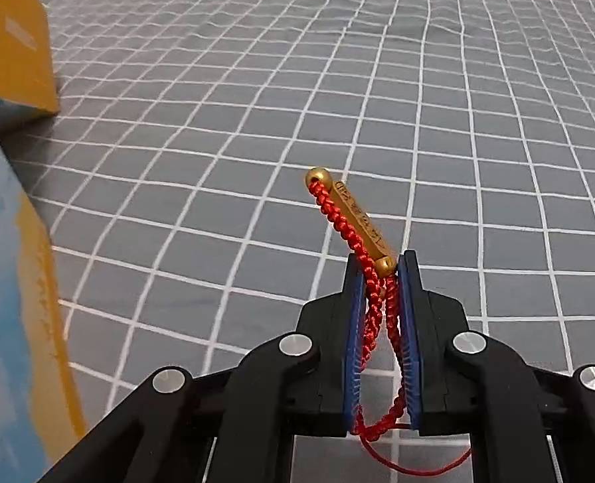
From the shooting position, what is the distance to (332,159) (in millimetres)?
305

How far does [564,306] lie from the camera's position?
0.211 metres

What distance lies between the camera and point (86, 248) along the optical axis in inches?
10.16

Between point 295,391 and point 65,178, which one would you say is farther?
point 65,178

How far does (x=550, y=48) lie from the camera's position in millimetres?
437

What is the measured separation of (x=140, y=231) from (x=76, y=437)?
14.3cm

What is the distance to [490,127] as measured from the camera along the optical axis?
32.6 cm

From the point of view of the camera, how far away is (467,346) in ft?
0.237

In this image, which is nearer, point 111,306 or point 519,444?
point 519,444

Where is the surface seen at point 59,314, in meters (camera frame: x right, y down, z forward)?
(-0.155, 0.052, 0.230)

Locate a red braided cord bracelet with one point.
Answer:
[375,312]

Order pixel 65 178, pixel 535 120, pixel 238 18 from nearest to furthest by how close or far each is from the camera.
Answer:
pixel 65 178
pixel 535 120
pixel 238 18

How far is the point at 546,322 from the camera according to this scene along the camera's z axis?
8.12 inches

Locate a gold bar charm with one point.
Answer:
(360,218)

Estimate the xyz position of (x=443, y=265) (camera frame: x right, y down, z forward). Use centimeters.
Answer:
(8.8, 1.6, 24.0)

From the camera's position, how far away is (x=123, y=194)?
11.32 inches

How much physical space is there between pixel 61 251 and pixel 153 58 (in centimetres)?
27.7

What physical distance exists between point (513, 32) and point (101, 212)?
1.817 feet

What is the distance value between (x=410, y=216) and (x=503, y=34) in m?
0.382
